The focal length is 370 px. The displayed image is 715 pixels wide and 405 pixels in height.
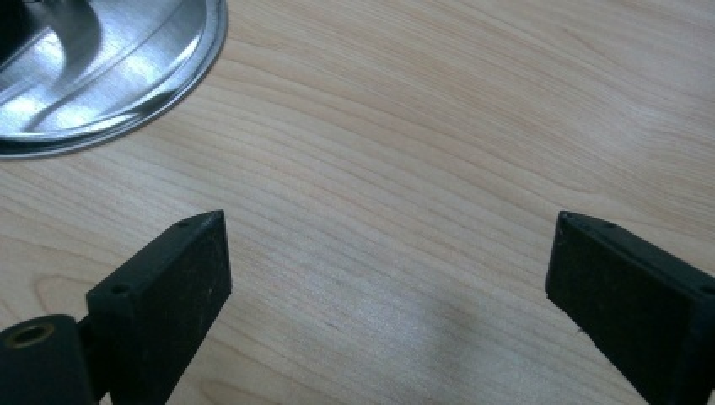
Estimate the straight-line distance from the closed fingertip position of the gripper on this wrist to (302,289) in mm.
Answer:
38

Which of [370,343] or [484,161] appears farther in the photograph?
[484,161]

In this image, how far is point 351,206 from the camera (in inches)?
5.53

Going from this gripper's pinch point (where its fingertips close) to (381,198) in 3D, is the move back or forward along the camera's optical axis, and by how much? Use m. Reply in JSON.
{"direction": "forward", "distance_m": 0.030}

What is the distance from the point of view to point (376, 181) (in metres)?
0.15

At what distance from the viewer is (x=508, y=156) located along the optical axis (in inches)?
6.10

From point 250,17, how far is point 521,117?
0.459 ft

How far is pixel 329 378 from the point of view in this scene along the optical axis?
114mm

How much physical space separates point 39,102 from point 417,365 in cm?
17.8

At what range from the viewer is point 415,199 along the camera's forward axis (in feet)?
0.47

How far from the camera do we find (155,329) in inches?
2.47

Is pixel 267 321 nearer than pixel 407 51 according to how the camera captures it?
Yes

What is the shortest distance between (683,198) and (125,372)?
198 millimetres

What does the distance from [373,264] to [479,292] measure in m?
0.04

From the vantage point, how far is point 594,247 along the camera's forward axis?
0.07 m

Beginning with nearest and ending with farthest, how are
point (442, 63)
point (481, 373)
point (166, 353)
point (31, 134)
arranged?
point (166, 353)
point (481, 373)
point (31, 134)
point (442, 63)

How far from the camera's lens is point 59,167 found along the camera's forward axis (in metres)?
0.14

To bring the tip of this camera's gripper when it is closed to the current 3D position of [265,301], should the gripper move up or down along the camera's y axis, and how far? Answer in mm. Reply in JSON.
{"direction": "down", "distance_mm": 27}

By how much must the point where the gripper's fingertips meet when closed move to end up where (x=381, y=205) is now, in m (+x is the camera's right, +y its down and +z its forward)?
(0.001, -0.005, 0.029)

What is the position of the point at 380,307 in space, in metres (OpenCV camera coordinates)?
(0.008, 0.036, 0.124)

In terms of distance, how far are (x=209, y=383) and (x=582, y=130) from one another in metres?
0.18

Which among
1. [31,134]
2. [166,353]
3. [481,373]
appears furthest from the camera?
[31,134]

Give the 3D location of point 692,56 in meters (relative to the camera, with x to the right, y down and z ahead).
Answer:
(0.175, -0.076, 0.191)

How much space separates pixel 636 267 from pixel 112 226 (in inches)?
6.02

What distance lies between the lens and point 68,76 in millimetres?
153

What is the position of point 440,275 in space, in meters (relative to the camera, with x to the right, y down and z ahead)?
(0.030, 0.026, 0.130)

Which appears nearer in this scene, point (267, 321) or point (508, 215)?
point (267, 321)
